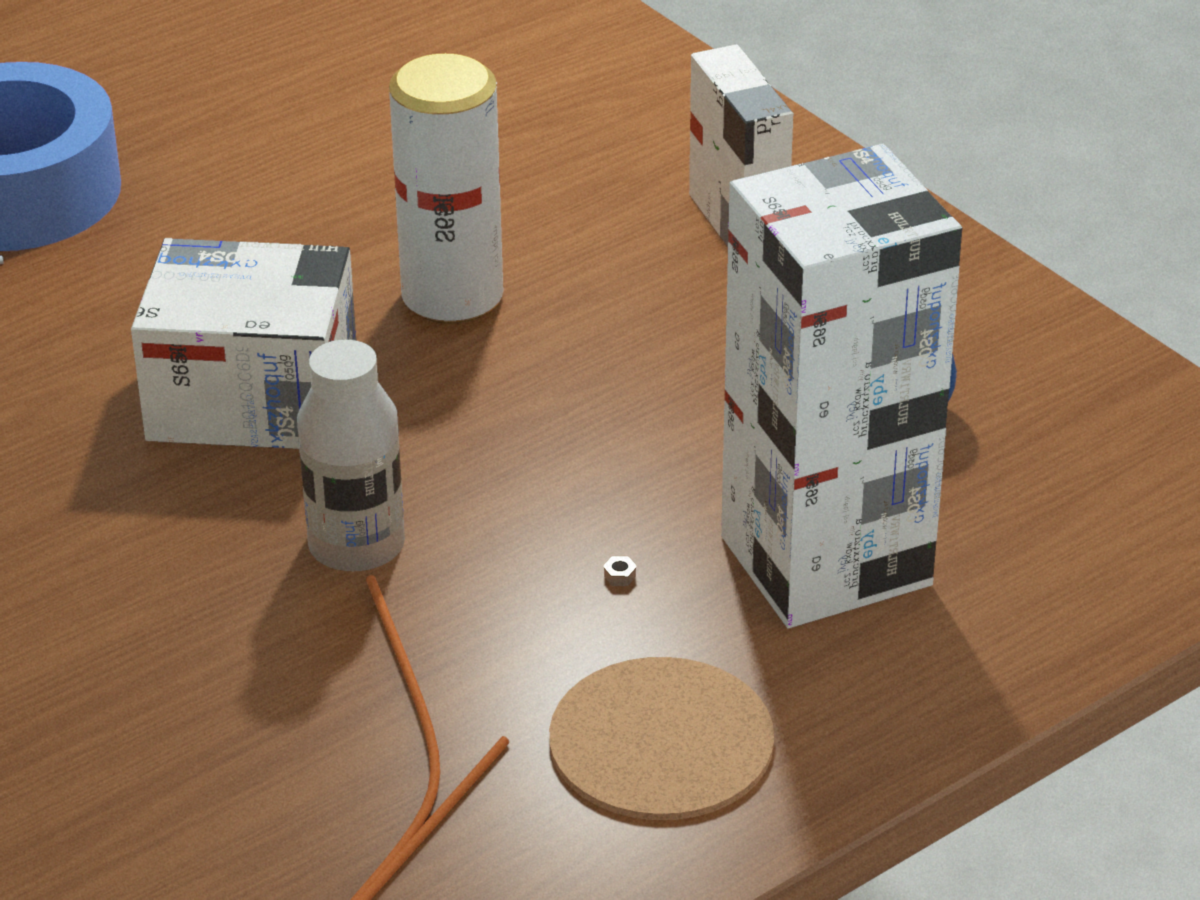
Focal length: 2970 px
Question: Is the can near (447,187) nearer the camera than the box near (836,380), or is it the reverse?
Answer: The box

Question: Say the depth of the bottle near (350,460). Give it in feet. No need to be exact.
Answer: 4 feet

Question: Where along the depth axis is the spot at (599,716), counting from the camera? Give it in feet. No need to be exact.
Answer: 4 feet

Question: How far does the camera sit from the spot at (625,658)? Give it in feet. No need to be exact.
Answer: 4 feet

Question: Need depth of the spot at (719,92) from the camera. Give it in feet. No need to be exact.
Answer: 5 feet

Question: Estimate the distance from the camera to the spot at (407,72). Give it in feet. No need to be exact.
Answer: 5 feet

